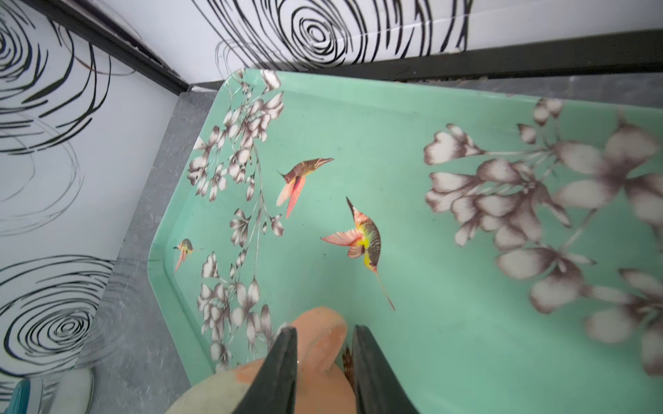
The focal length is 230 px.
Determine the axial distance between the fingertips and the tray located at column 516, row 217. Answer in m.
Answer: approx. 0.050 m
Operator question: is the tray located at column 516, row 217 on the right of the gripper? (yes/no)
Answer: yes
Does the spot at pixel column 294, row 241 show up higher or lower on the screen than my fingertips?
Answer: higher
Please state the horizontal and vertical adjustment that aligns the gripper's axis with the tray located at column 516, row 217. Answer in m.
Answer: right: 0.105 m / up: 0.026 m
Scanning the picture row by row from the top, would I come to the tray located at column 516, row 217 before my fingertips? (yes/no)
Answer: yes
